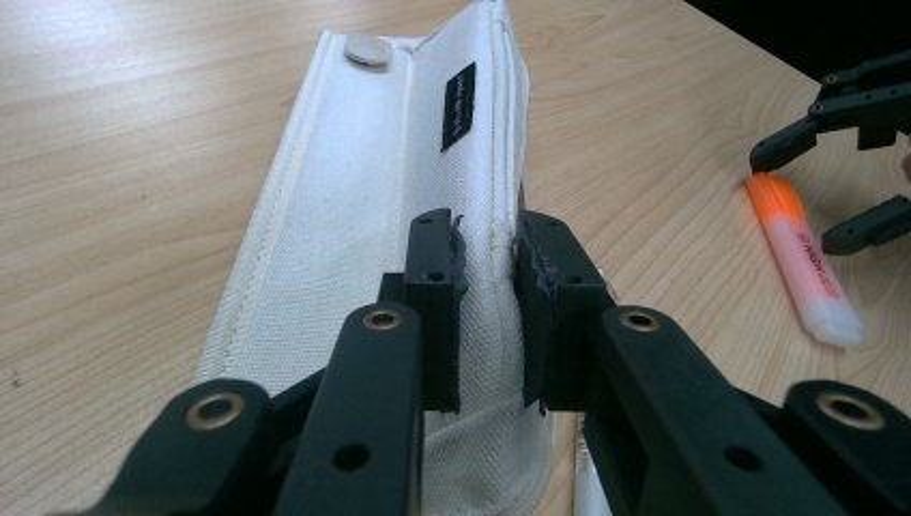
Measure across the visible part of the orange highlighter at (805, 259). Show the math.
Actual size ~ 2.3 cm
Opposite edges: (782, 271), (819, 253)
Size in pixels = sqrt((819 - 782)**2 + (271 - 253)**2) = 41 px
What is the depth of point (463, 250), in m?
0.111
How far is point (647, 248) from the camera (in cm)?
24.8
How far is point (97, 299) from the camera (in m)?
0.161
